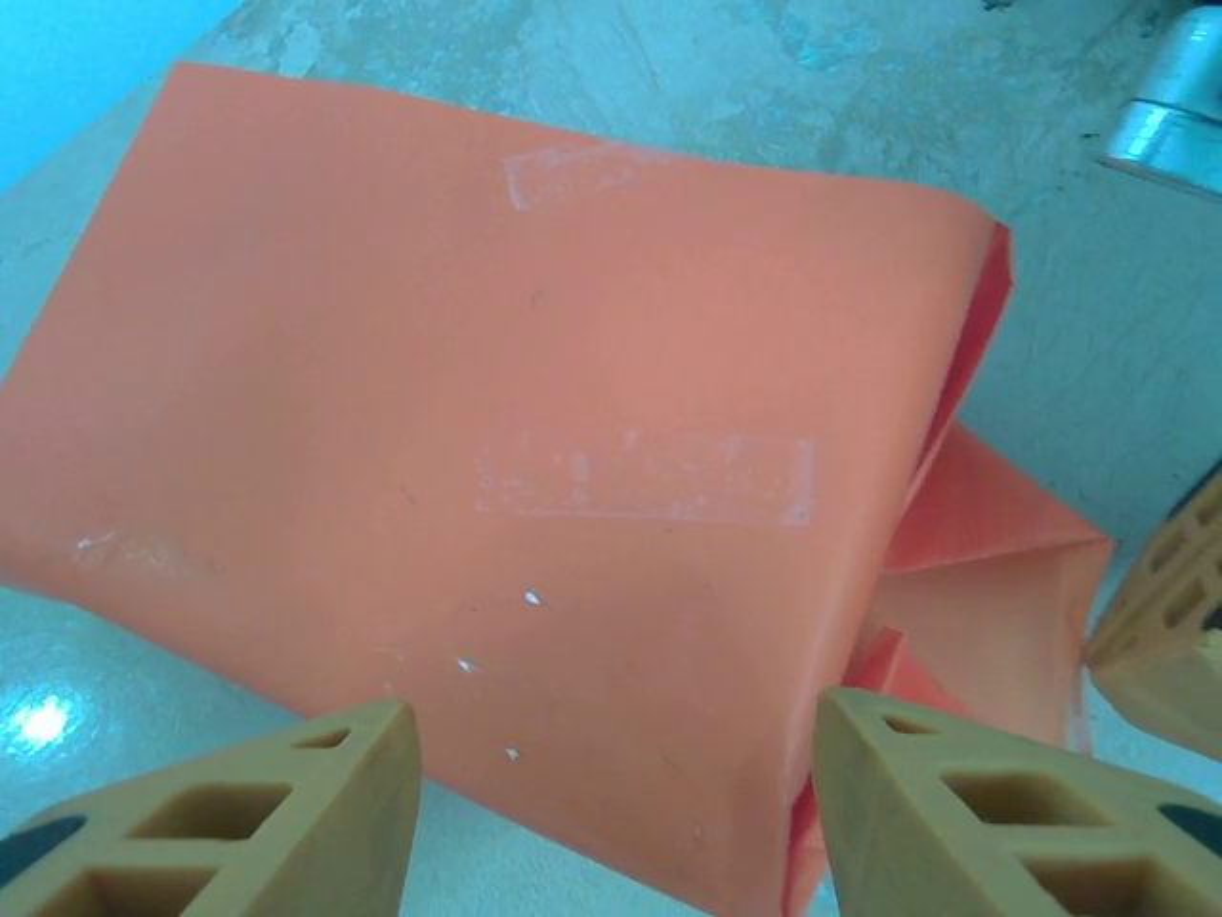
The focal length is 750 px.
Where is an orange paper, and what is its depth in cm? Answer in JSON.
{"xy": [531, 430], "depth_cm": 15.4}
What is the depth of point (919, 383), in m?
0.145
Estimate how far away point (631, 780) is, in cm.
12.8
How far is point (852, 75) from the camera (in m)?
0.271
